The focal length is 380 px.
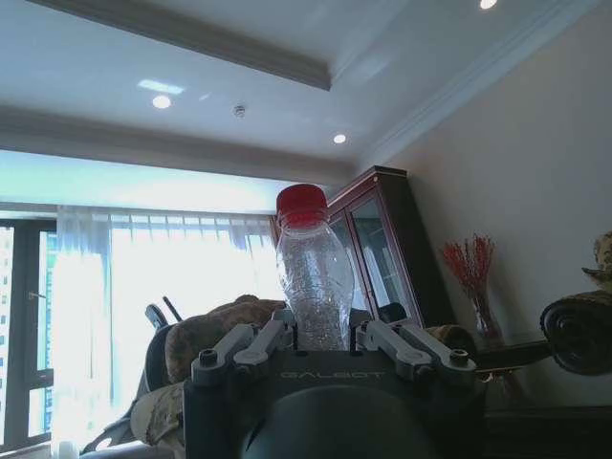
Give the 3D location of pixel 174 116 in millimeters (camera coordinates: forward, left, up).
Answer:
(2624, 892, 824)

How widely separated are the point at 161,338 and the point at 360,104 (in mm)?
2249

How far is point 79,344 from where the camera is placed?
2873 millimetres

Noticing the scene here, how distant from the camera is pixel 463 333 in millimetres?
1535

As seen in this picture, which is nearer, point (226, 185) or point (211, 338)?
point (211, 338)

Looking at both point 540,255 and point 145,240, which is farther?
point 145,240

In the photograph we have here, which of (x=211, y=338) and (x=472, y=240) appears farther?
(x=472, y=240)

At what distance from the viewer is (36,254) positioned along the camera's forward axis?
302.8 cm

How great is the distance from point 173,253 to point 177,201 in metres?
0.512

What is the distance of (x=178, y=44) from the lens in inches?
80.83

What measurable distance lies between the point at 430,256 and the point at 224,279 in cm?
194.9

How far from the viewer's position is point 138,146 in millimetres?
2723

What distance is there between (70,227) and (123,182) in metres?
0.720

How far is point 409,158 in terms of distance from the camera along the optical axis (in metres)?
3.258

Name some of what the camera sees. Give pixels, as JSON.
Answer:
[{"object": "clear bottle", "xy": [315, 277]}]

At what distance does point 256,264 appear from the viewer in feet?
12.939

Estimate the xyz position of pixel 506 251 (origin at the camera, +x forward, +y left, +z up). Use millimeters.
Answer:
(2561, -1416, -132)

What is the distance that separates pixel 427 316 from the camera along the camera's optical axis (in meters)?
2.710
